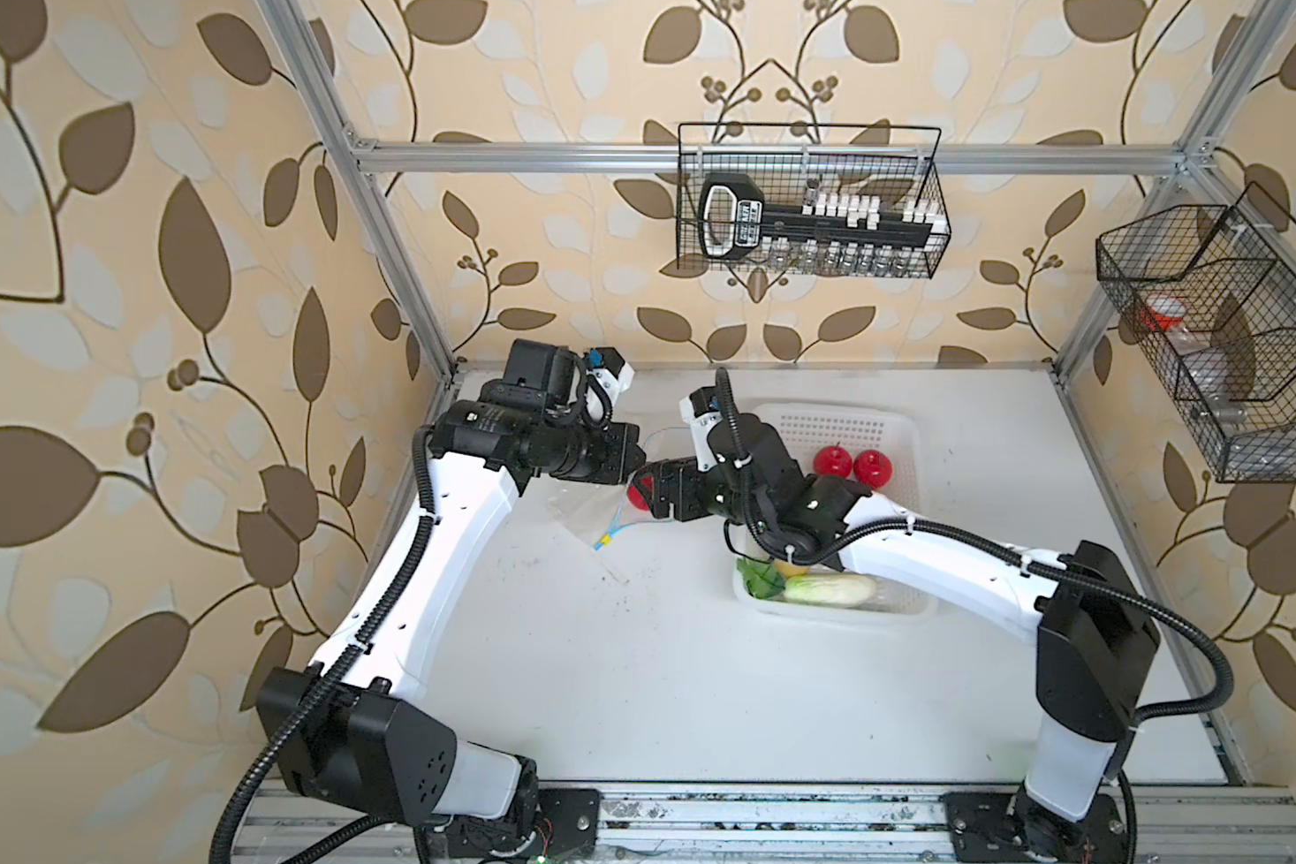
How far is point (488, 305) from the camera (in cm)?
116.2
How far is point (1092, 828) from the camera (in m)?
0.69
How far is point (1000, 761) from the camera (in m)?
0.80
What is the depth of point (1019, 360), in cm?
125.5
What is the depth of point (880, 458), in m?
1.04
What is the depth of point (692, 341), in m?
1.22
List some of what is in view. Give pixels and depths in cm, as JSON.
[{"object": "white radish green leaves", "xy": [761, 581], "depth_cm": 87.6}, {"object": "red capped bottle in basket", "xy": [1165, 312], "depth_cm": 81.6}]
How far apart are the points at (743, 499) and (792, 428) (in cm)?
42.4
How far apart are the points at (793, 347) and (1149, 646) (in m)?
0.83
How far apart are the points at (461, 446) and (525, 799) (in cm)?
38.9
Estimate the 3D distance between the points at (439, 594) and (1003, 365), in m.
1.12
